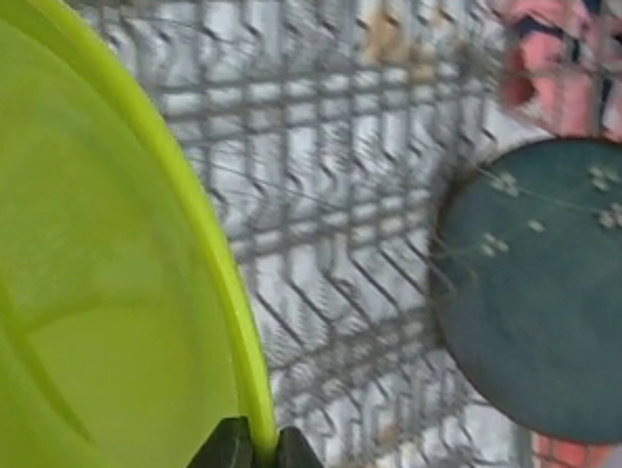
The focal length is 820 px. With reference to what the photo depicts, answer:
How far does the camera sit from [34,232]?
18.1cm

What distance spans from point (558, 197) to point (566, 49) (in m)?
0.13

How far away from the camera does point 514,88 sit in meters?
0.63

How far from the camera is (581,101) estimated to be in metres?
0.65

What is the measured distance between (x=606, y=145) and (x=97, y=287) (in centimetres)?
41.8

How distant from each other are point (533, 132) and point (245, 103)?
0.993ft

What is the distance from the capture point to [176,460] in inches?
6.60

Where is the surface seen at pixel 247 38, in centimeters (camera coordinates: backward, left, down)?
(-45.0, 3.5, -10.2)

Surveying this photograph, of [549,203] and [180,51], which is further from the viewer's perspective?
[549,203]

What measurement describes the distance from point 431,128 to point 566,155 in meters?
0.09

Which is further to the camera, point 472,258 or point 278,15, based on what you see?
point 472,258

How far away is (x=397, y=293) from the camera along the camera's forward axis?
0.59 metres

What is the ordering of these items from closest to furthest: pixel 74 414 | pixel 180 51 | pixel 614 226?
pixel 74 414, pixel 180 51, pixel 614 226

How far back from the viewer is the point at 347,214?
0.54 metres

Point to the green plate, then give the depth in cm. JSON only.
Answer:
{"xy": [44, 287], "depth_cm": 18.4}

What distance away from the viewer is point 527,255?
1.909ft

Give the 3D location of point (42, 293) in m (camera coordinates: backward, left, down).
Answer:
(-0.185, 0.062, 0.014)

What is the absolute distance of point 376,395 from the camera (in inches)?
23.56
